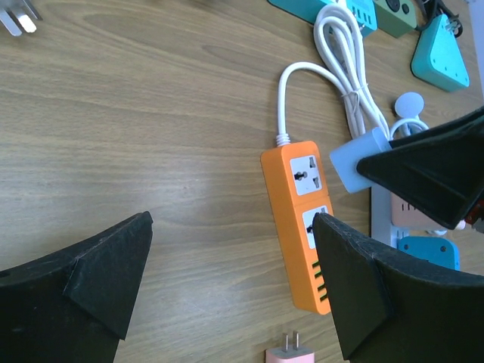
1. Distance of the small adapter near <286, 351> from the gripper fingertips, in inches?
6.9 inches
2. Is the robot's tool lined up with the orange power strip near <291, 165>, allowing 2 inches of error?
no
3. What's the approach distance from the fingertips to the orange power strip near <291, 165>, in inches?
3.9 inches
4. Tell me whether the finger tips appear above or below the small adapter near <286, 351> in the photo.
above
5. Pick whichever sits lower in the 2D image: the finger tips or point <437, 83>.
the finger tips
